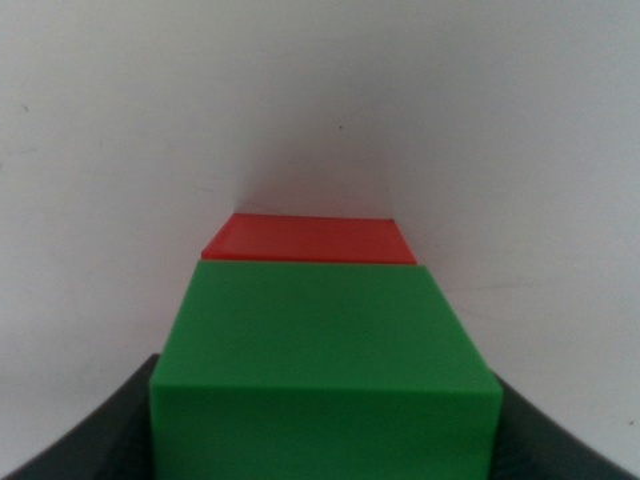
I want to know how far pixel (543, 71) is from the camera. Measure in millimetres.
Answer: 170 millimetres
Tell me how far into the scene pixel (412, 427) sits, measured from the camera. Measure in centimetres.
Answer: 9.1 centimetres
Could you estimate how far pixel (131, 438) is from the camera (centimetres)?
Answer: 8.4 centimetres
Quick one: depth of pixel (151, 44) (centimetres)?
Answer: 16.6 centimetres
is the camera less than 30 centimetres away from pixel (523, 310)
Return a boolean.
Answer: true
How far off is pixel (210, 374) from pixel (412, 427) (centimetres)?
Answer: 3.1 centimetres
